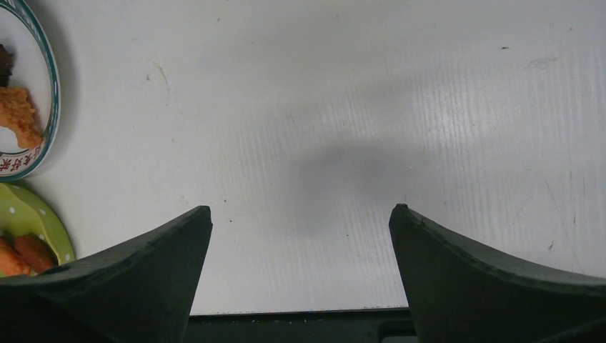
Input: How far is the green dotted plate at (x=28, y=218) from where the fingertips are? Give it in cm. Digits only.
Output: 35.7
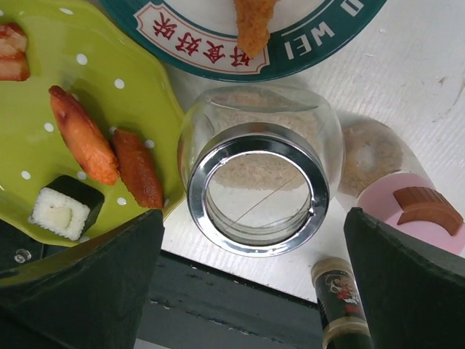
Input: How far is the jar at (x=261, y=145) from where the fingertips are? Give it in cm. Digits only.
Output: 3.4
